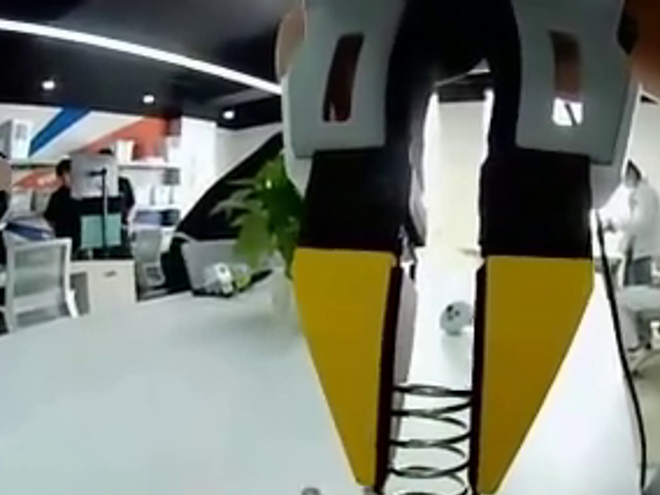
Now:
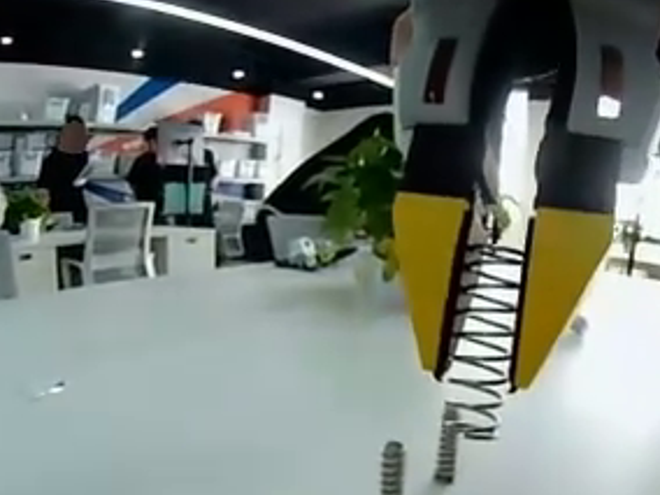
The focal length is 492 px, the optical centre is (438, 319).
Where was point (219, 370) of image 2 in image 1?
[140, 416]
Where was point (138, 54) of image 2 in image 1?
[49, 85]
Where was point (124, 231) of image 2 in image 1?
[43, 270]
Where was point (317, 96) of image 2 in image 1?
[227, 115]
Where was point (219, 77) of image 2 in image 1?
[130, 103]
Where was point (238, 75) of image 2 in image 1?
[148, 100]
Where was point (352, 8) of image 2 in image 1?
[257, 22]
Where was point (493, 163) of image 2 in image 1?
moved
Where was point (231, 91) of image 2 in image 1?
[142, 117]
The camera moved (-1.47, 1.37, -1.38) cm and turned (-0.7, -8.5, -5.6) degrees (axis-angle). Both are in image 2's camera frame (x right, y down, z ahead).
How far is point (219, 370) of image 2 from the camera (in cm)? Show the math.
Match in image 1: (140, 416)
Lens distortion: too large to triangulate
Estimated depth ≈ 53.6 cm
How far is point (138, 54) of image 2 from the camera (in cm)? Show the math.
Match in image 1: (49, 85)
Lens distortion: too large to triangulate
Estimated depth ≈ 407.2 cm
